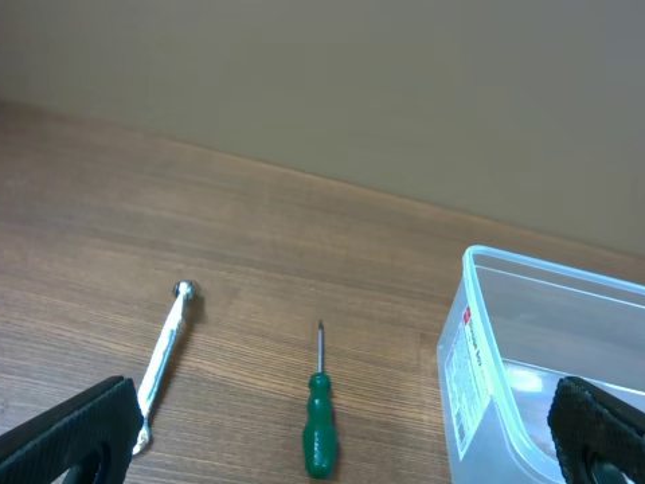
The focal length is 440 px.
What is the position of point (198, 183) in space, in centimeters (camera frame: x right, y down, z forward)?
(-14.5, -6.9, 52.4)

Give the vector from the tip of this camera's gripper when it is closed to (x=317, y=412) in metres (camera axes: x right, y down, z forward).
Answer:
(-0.008, 0.073, 0.181)

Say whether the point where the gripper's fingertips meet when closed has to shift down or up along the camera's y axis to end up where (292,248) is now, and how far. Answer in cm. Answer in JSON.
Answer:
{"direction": "up", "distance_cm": 2.8}

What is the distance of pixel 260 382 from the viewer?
30.2 centimetres

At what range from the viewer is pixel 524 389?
1.106 feet

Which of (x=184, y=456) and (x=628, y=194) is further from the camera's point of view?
(x=628, y=194)

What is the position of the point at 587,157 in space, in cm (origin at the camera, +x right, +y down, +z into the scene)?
(35.1, -11.1, 55.2)

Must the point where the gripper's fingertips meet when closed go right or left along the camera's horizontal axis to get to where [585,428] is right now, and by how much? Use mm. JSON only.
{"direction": "right", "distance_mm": 45}

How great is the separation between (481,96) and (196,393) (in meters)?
0.467

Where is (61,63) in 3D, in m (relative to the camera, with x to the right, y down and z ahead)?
(-0.338, -0.231, 0.583)

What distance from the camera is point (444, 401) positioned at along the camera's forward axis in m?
0.308

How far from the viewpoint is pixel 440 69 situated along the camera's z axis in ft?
1.724

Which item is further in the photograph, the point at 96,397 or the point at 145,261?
the point at 145,261

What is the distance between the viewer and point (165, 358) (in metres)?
0.296

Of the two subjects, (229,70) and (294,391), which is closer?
(294,391)

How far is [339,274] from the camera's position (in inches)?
16.77

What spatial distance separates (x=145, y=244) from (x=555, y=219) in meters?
0.532

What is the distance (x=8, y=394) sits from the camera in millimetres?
262

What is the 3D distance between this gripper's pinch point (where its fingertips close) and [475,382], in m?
0.177

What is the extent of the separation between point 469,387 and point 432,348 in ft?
0.356

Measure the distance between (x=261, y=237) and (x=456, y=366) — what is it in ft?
0.793

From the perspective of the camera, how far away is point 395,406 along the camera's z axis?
1.003 ft

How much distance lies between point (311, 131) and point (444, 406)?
40.0 centimetres

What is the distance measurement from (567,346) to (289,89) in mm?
431

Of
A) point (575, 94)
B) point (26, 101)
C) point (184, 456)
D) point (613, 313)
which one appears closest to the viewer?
point (184, 456)

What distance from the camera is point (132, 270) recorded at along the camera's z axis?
1.226ft

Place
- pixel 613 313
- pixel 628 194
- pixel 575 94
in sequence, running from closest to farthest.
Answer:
pixel 613 313 < pixel 575 94 < pixel 628 194
